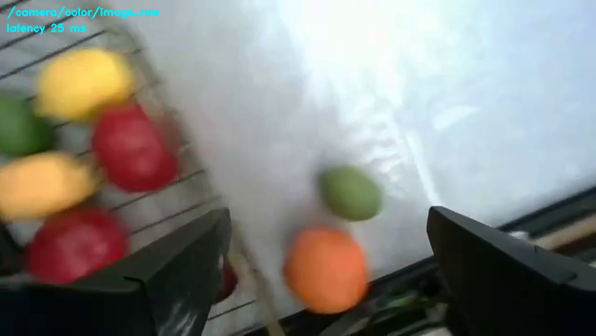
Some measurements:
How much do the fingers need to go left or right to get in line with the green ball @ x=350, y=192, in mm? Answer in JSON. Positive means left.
{"left_mm": -30}

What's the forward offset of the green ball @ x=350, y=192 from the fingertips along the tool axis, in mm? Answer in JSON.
{"answer_mm": 132}

